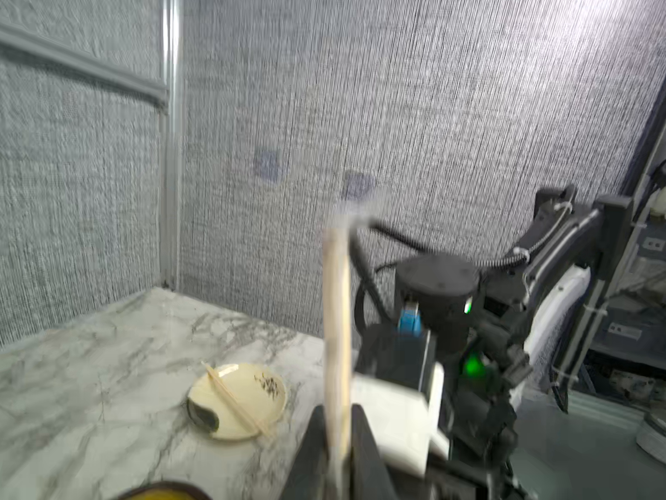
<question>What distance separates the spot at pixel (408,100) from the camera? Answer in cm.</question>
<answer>About 59.3 centimeters</answer>
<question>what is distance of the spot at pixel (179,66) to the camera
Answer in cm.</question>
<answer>About 70.5 centimeters</answer>
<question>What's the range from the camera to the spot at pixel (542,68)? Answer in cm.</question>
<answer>About 52.9 centimeters</answer>
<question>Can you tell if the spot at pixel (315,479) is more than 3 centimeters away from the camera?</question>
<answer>Yes</answer>
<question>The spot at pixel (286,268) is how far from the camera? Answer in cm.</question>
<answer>About 73.6 centimeters</answer>
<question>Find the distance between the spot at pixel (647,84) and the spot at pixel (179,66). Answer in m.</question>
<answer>About 0.949 meters</answer>
